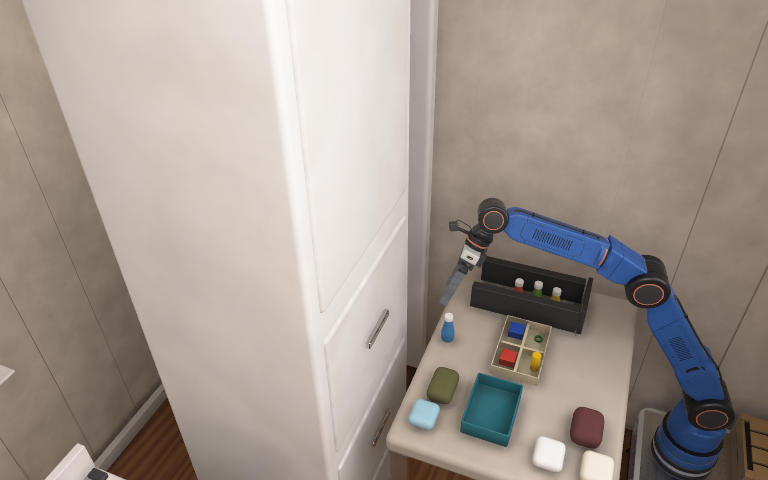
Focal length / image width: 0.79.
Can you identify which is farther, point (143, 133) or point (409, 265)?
point (409, 265)

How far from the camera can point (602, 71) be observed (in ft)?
5.935

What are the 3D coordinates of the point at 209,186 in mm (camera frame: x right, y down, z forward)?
(-322, -99, 1132)

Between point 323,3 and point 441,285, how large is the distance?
66.96 inches

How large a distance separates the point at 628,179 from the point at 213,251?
4.483ft

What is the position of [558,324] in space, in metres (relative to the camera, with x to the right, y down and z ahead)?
(0.551, 0.267, 1.939)

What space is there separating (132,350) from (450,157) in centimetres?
157.8

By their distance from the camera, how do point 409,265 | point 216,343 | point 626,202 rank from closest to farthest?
point 216,343
point 626,202
point 409,265

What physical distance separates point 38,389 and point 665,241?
2.236m

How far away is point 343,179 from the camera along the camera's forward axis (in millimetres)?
1233

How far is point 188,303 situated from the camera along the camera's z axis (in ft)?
4.544

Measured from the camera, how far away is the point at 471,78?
1.975 meters

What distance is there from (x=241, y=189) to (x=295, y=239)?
13.2 centimetres

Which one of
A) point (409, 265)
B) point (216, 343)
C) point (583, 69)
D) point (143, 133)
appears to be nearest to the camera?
point (143, 133)

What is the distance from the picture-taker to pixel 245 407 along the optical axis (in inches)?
61.62

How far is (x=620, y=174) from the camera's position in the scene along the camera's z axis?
1976 millimetres

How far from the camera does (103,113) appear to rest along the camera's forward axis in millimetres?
1125

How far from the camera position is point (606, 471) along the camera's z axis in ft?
4.999

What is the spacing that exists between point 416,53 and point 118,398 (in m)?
1.897

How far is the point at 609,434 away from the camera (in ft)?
5.402

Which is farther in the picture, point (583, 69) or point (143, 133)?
point (583, 69)

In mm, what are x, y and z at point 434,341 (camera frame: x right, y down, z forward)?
(158, 317, 1919)

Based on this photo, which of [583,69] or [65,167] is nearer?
[583,69]
